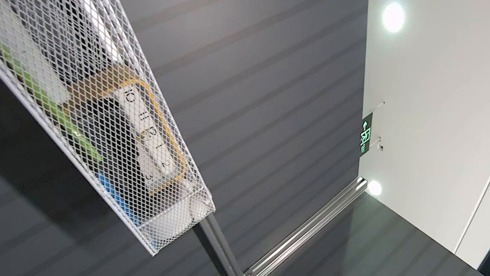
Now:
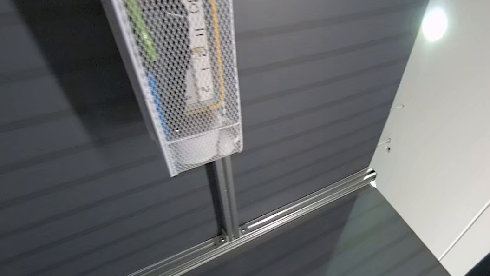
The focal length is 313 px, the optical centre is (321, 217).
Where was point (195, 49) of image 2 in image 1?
[144, 132]
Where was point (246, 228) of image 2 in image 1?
[251, 272]
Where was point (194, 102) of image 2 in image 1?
[159, 179]
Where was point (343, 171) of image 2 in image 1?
[332, 188]
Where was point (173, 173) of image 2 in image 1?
[153, 253]
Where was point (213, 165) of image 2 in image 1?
[198, 226]
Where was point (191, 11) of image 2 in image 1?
[129, 101]
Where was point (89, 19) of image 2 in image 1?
[41, 136]
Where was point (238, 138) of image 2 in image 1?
[209, 199]
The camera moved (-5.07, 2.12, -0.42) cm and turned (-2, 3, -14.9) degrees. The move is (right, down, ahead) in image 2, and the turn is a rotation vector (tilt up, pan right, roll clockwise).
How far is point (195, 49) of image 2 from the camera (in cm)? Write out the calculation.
In image 1: (144, 132)
Lens distortion: small, but non-square pixels can throw off triangulation
Estimated depth ≈ 34.3 cm
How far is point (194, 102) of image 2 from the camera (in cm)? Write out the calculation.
In image 1: (159, 179)
Lens distortion: small, but non-square pixels can throw off triangulation
Estimated depth ≈ 37.2 cm
